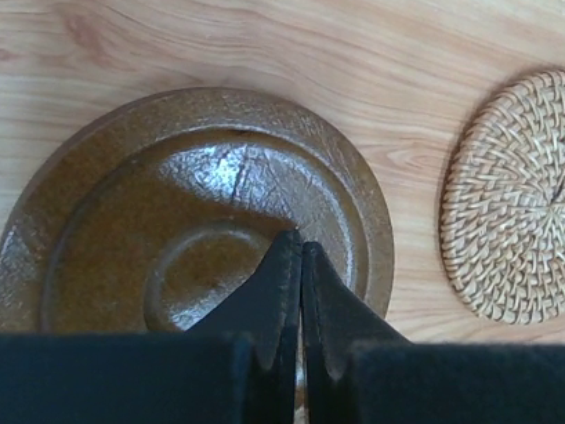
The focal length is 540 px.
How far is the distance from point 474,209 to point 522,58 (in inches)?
2.21

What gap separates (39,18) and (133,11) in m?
0.021

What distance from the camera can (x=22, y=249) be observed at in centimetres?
12.4

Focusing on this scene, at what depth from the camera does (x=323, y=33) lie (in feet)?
0.493

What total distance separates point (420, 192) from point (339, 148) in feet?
0.141

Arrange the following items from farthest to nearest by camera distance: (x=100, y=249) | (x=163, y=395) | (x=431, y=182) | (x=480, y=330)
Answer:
(x=480, y=330), (x=431, y=182), (x=100, y=249), (x=163, y=395)

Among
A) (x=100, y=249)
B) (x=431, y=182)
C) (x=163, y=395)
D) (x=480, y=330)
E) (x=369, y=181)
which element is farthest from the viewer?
(x=480, y=330)

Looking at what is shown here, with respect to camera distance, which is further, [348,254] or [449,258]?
[449,258]

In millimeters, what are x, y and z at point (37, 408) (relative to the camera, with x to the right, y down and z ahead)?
(-15, 12, 33)

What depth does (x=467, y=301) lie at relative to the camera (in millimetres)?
192

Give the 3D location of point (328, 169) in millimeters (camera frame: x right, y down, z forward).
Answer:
(13, -12, 149)

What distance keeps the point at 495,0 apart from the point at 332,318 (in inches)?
5.34

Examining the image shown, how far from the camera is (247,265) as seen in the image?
14.8cm

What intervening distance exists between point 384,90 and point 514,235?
0.077 meters

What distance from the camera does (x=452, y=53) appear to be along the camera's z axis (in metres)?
0.170

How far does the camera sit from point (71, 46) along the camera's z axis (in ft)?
0.412

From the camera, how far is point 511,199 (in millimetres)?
190

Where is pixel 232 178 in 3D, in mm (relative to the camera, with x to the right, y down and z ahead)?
(-13, -9, 139)

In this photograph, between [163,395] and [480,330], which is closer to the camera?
[163,395]

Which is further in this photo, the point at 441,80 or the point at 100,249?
the point at 441,80

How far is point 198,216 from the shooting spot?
138mm

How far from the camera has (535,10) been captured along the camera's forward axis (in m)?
0.180
